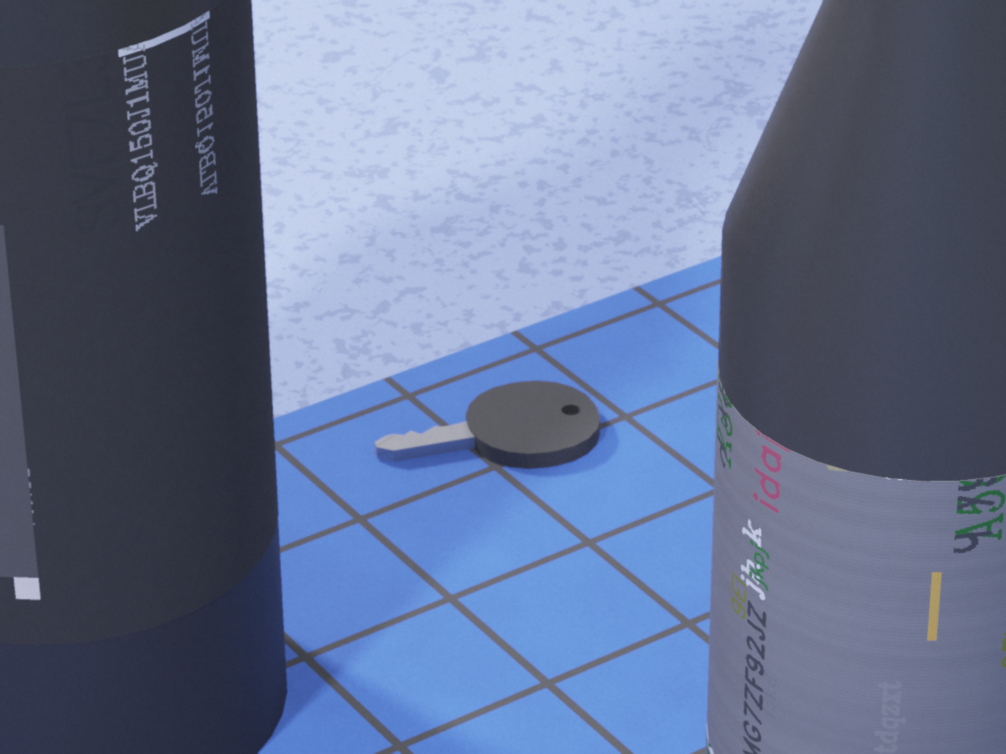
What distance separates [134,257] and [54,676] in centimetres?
8.2

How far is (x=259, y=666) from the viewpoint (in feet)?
2.023

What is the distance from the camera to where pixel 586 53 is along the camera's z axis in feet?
2.829

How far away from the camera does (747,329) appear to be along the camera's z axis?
49.8cm

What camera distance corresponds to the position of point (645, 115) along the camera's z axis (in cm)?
83.4

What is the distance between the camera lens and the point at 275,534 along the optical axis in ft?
2.019

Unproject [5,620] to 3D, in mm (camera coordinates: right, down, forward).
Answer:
(-84, 41, 584)

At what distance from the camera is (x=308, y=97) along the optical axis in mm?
843

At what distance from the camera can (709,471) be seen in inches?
27.58

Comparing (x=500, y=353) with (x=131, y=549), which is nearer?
(x=131, y=549)

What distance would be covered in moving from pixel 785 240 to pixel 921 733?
81 millimetres

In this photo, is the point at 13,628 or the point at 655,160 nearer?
the point at 13,628

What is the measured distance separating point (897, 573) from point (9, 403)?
0.151 metres

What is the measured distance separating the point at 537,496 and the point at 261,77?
0.198 meters

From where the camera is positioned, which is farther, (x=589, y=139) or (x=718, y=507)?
(x=589, y=139)

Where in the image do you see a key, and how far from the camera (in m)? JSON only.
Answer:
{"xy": [510, 428], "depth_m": 0.708}

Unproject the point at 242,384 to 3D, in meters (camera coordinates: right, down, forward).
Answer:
(-0.044, 0.001, 0.584)

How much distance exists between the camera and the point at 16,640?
0.586 m
